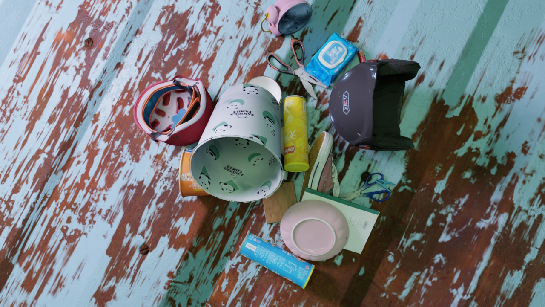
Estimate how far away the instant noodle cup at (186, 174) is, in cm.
113.1
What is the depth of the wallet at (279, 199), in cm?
115.1
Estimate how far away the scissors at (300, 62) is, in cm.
118.8
